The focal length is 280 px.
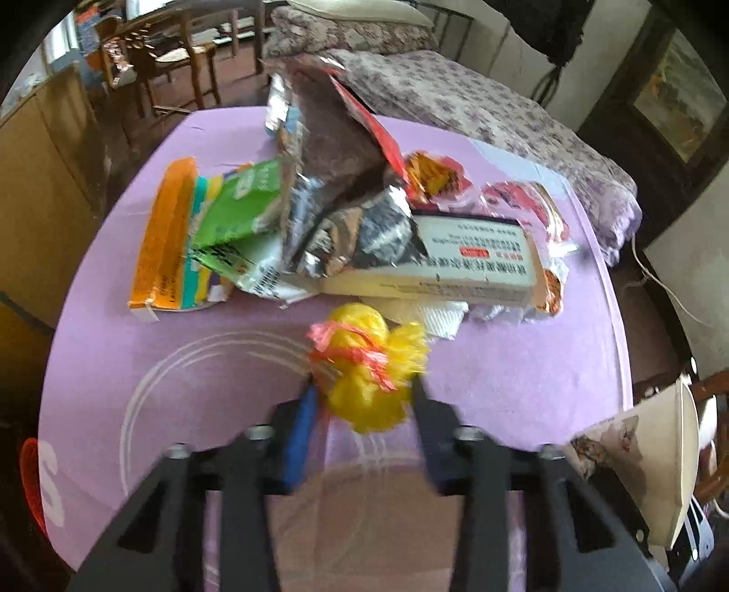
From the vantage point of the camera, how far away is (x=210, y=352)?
128mm

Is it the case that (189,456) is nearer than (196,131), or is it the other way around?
(189,456)

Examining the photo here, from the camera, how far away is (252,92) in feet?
3.727

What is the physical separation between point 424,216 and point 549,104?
153.1cm

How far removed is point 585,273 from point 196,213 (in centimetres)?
31.1

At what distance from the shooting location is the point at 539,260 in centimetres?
11.6

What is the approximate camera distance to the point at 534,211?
146 millimetres

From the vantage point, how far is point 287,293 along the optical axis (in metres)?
0.123

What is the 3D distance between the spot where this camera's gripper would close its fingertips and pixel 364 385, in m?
0.029

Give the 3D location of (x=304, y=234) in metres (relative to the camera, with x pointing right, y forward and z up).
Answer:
(-0.022, 0.095, 0.027)

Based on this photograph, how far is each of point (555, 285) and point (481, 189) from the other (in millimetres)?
81

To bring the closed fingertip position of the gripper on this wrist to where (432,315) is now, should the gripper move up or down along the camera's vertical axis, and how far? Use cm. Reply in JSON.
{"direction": "up", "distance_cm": 3.2}

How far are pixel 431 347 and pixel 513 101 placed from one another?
1217 millimetres

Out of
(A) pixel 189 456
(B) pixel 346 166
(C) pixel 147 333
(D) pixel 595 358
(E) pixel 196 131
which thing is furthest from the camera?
(E) pixel 196 131

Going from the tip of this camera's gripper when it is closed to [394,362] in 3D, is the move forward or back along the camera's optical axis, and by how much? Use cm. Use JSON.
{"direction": "back", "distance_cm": 2.5}

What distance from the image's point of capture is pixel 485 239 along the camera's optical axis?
120 mm

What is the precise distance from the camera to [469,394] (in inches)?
5.40

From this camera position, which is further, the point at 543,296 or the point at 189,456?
the point at 543,296

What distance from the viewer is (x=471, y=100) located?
0.756 meters

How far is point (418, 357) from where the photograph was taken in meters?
0.109

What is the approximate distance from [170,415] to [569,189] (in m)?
0.429

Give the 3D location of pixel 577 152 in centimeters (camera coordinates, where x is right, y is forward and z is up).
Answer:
(74.7, 65.6, 55.7)

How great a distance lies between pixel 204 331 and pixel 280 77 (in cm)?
12.5

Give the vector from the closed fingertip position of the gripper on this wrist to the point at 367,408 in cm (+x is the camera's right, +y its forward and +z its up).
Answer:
(0.1, -2.8, -0.3)

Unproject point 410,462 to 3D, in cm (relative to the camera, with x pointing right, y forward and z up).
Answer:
(2.2, 12.0, -7.4)

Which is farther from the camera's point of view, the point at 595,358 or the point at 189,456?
the point at 595,358

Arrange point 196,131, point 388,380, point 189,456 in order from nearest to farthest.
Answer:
1. point 189,456
2. point 388,380
3. point 196,131
